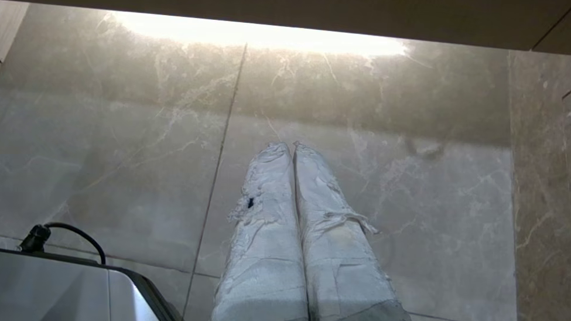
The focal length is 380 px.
Which has the larger depth value, point (x=441, y=250) or point (x=3, y=51)? Reply in plain English. Answer: The farther one is point (x=3, y=51).
camera to point (x=497, y=173) distance pls
In millimeters, please. Reply in plain English. Answer: Approximately 744mm.
Point (x=228, y=225) to point (x=458, y=228), how far in millimeters? Reply in plain English. Answer: I get 426mm.
Point (x=458, y=228) is how far from the camera in millimeters? Reply in plain English. Answer: Around 705mm.
Find the distance between point (x=199, y=275) and the camera. In millimeters, please. Reply in plain English. Answer: 675mm, roughly.
For this image, determine the depth of point (x=228, y=225). In millimeters, please. Reply in plain English. Answer: Around 717mm.
Quick sanity check: point (x=389, y=143) more than 390mm out from the camera? Answer: yes
